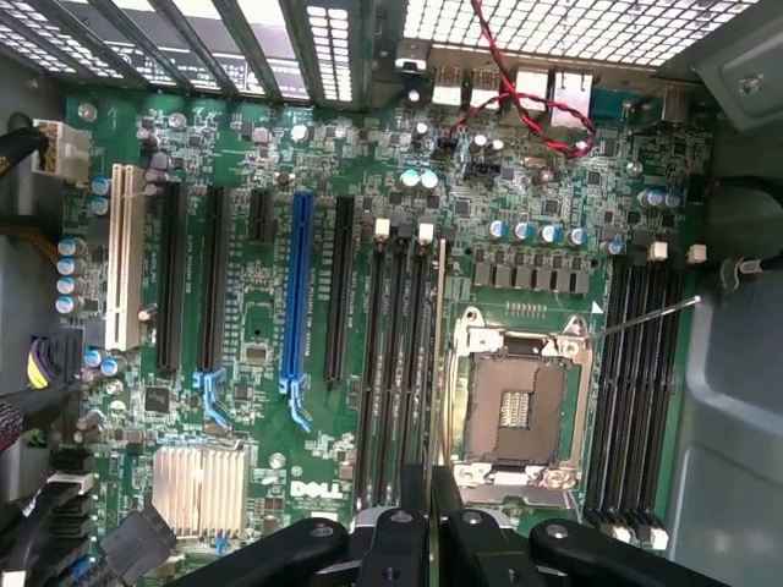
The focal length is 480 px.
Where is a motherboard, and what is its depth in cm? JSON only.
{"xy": [319, 300], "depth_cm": 24.6}
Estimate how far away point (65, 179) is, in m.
0.223
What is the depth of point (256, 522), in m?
0.253
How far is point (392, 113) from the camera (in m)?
0.241
